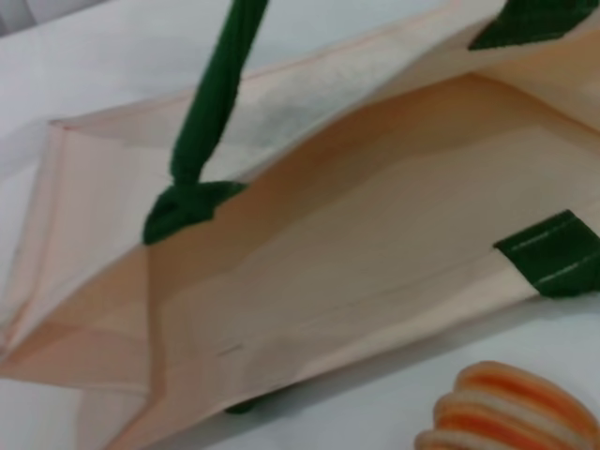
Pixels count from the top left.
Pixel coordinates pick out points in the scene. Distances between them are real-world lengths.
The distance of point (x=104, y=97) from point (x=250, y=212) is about 22.3cm.
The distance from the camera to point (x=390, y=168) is 32.9cm.
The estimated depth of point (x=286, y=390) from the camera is 24.2cm.
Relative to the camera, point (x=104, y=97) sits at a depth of 47.3cm.
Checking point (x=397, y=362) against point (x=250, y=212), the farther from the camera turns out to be point (x=250, y=212).
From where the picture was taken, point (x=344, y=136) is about 36.0cm away.
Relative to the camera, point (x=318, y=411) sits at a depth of 23.2cm.
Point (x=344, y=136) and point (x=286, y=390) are 17.6cm apart.
